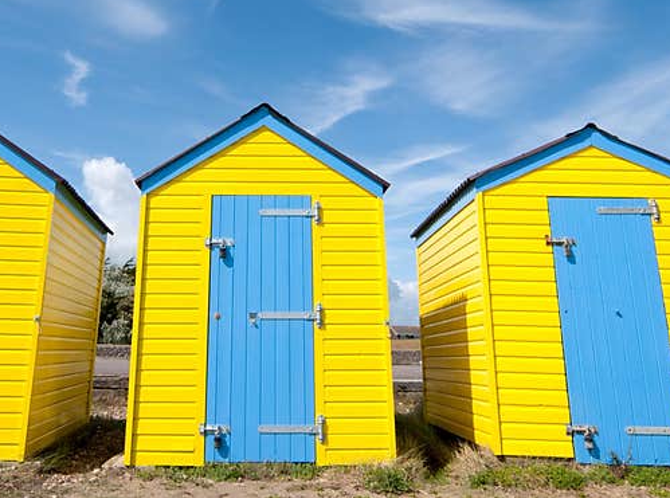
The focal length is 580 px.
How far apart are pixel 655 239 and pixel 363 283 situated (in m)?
4.42

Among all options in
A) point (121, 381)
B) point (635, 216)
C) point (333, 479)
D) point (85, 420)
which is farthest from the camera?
point (121, 381)

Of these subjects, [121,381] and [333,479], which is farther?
[121,381]

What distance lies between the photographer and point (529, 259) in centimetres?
893

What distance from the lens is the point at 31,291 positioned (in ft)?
25.6

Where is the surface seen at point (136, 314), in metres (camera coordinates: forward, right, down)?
(7.88, -2.76, 0.90)

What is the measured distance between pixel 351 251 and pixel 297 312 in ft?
3.81

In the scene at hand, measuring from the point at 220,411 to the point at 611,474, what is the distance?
512 cm

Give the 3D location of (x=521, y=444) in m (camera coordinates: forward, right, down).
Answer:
(8.48, 2.45, 2.60)

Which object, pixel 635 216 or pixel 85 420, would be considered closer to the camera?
pixel 635 216

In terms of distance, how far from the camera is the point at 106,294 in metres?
30.4

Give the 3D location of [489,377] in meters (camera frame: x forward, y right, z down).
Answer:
(8.61, 2.09, 1.75)

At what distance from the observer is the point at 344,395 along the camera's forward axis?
8143mm

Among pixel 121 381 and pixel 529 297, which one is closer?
pixel 529 297

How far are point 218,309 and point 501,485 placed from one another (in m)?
4.24

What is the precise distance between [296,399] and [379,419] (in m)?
1.15

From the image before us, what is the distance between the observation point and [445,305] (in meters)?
10.8

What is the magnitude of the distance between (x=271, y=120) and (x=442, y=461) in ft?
18.4

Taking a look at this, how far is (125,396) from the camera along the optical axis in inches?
621

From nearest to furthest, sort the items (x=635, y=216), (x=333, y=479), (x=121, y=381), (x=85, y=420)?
(x=333, y=479), (x=635, y=216), (x=85, y=420), (x=121, y=381)

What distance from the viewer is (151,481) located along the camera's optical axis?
7376 millimetres

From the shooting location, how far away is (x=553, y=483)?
313 inches

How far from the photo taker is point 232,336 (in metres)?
8.09
